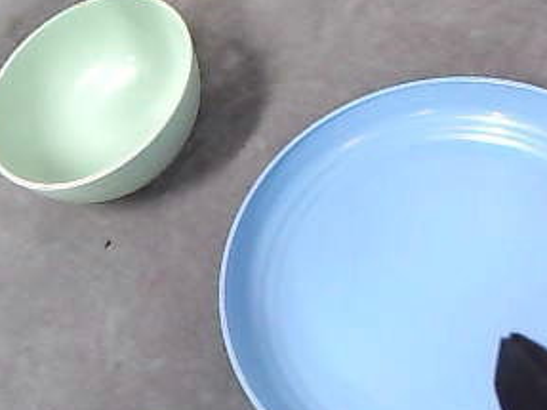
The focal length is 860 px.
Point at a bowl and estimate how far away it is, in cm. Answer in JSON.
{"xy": [92, 94], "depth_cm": 55.1}
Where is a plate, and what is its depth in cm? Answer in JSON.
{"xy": [456, 277], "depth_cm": 39.0}
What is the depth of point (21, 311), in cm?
48.6
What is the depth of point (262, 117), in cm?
48.6
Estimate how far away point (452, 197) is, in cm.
41.0
